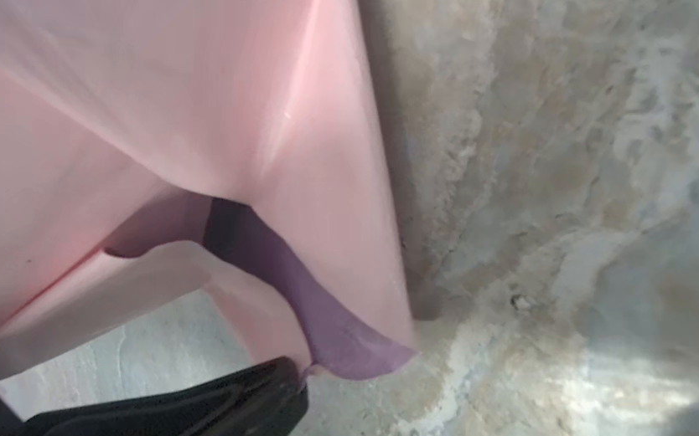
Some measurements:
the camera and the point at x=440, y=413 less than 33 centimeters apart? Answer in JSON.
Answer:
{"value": true}
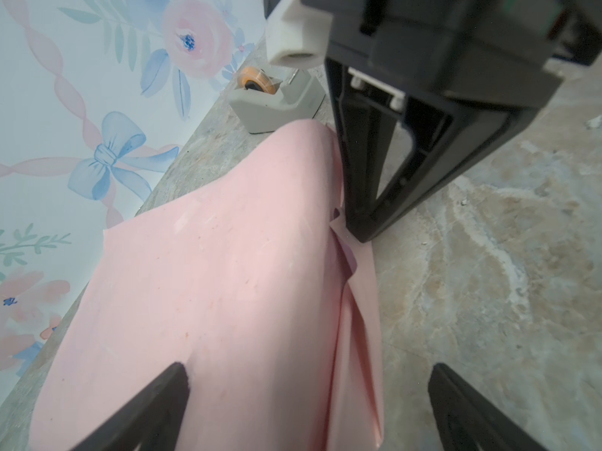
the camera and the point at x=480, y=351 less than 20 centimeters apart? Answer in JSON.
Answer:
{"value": true}
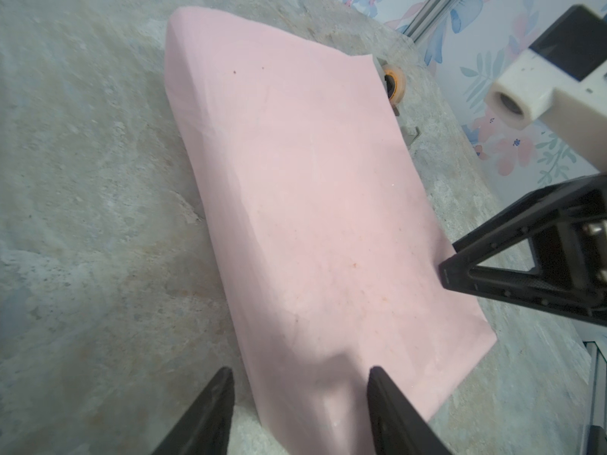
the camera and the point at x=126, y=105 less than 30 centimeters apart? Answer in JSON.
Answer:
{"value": true}
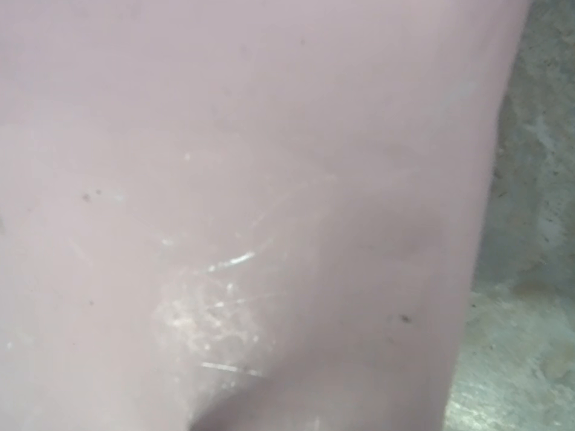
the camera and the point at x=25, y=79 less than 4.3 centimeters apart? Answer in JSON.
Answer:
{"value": false}
